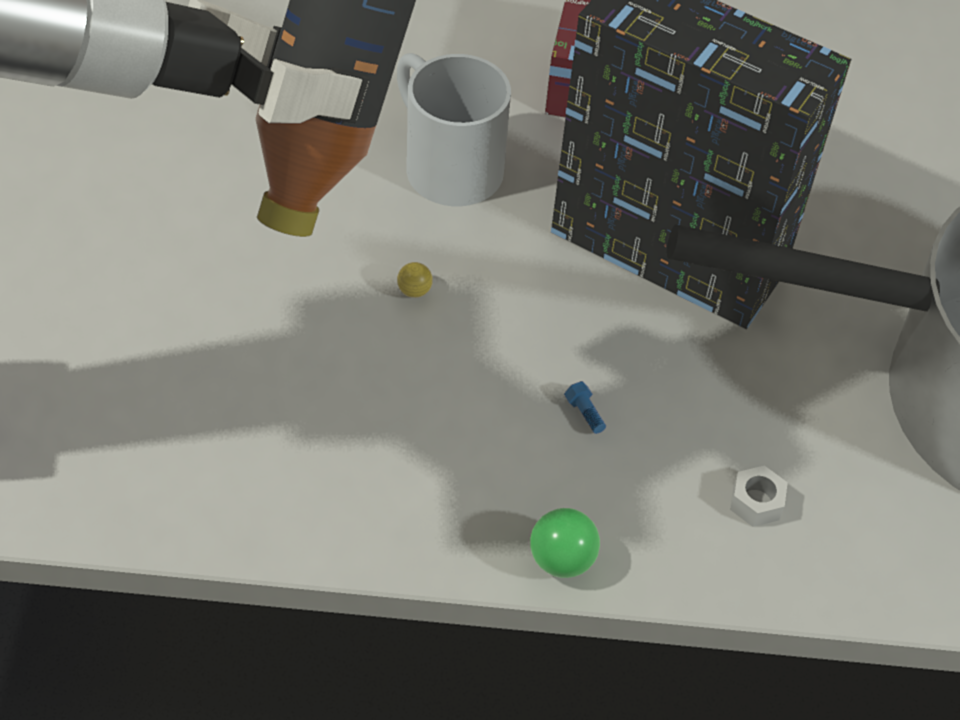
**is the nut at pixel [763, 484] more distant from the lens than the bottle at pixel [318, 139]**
yep

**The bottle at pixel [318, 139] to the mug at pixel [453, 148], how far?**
353 mm

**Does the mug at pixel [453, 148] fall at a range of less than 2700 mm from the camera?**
yep

